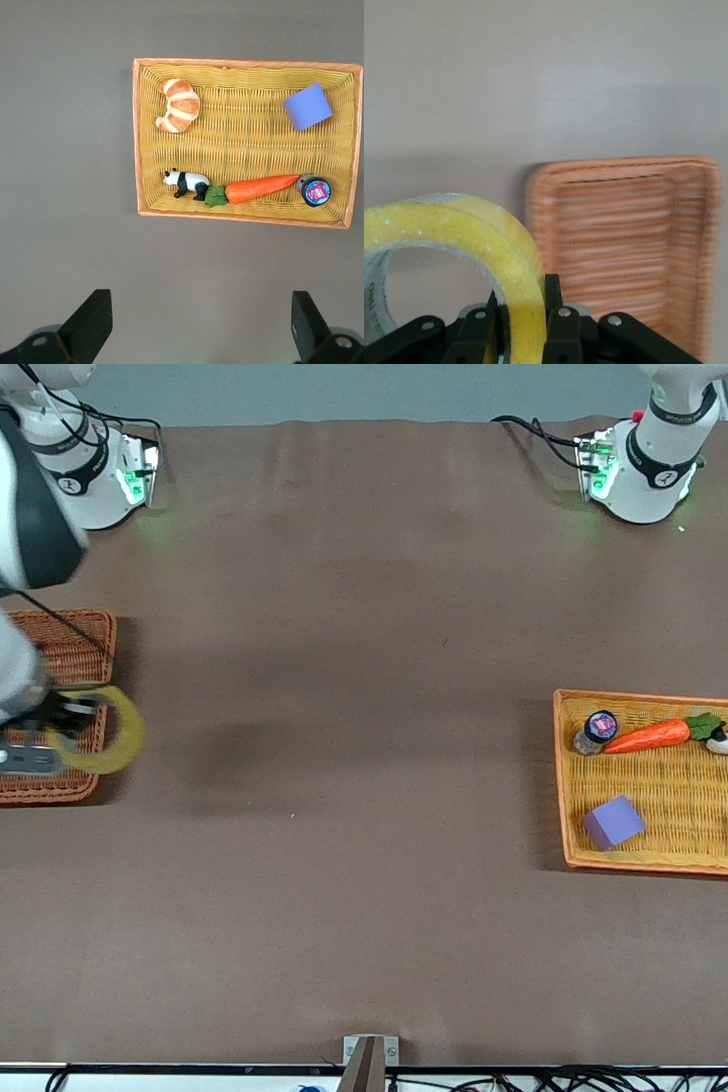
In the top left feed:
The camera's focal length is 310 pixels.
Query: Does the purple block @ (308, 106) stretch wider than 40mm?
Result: yes
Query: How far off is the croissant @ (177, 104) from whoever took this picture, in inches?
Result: about 21.9in
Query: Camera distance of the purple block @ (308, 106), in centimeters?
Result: about 51.9cm
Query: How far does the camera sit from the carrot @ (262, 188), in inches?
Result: about 23.2in
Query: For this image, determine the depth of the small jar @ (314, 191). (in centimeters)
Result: about 52.1cm
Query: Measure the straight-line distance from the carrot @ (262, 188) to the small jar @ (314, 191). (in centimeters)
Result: about 10.5cm
